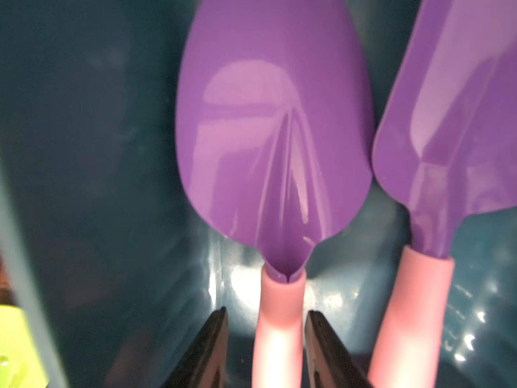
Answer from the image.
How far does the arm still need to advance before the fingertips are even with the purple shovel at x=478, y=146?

0.007 metres more.

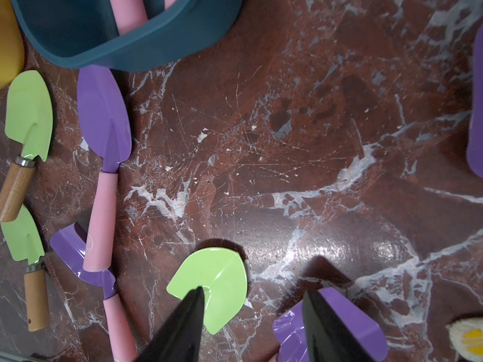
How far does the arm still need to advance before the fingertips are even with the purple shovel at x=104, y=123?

0.155 metres more.

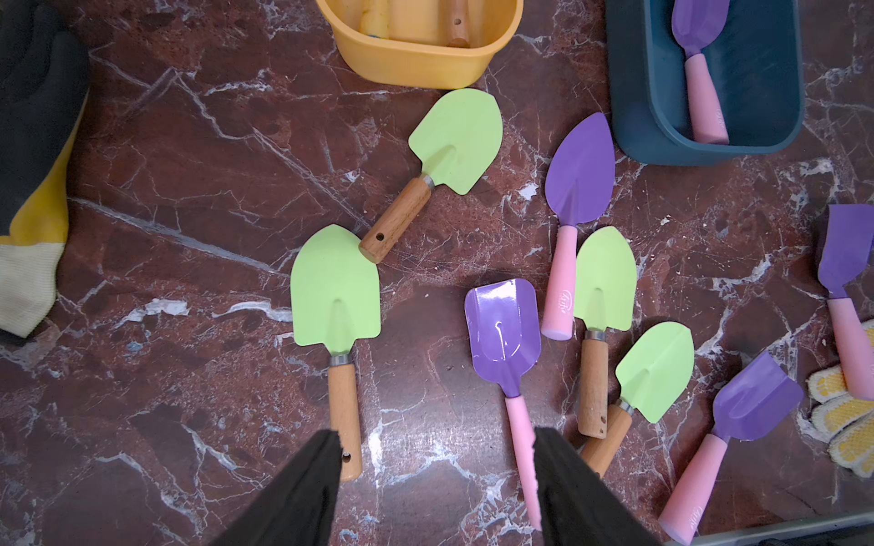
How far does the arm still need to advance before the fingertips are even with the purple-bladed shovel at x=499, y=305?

0.172 metres more.

